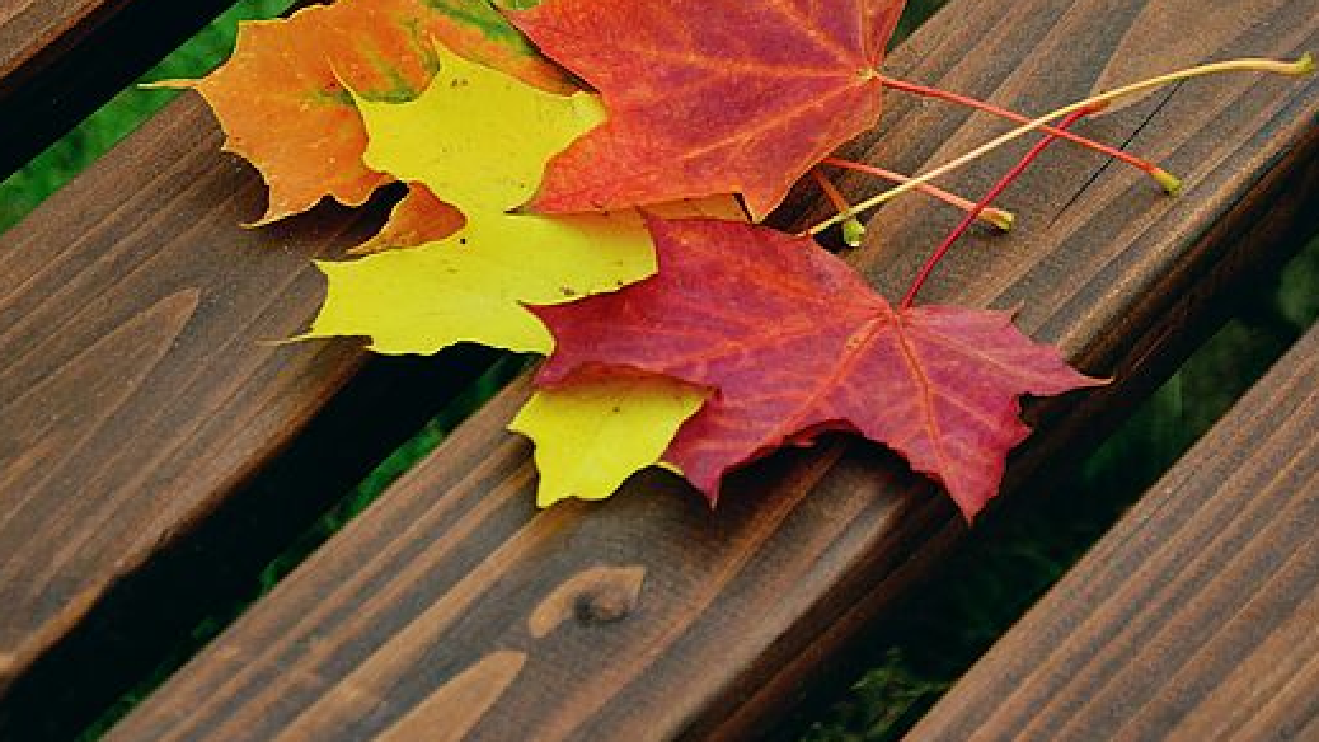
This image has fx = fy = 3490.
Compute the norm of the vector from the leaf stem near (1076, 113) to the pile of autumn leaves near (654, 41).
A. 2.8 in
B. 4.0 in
B. 4.0 in
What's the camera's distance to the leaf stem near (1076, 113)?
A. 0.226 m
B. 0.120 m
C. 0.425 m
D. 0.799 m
D. 0.799 m
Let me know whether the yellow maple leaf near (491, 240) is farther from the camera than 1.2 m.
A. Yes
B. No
B. No
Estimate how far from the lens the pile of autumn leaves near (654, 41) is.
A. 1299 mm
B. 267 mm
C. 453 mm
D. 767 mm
D. 767 mm
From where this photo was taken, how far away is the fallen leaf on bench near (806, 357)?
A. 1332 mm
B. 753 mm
B. 753 mm
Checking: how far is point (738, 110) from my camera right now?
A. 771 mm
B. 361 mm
A. 771 mm
